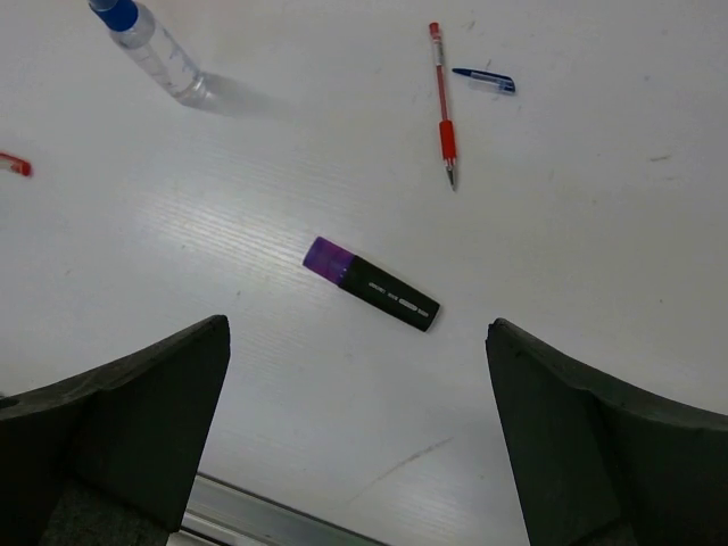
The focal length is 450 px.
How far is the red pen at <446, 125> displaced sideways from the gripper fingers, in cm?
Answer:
6.0 cm to the right to line up with the red pen at <446, 125>.
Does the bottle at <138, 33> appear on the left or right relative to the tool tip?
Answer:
The answer is left.
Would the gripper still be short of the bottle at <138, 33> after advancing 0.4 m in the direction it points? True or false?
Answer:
False.
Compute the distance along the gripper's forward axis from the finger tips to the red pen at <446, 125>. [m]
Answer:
The red pen at <446, 125>: 0.224 m.
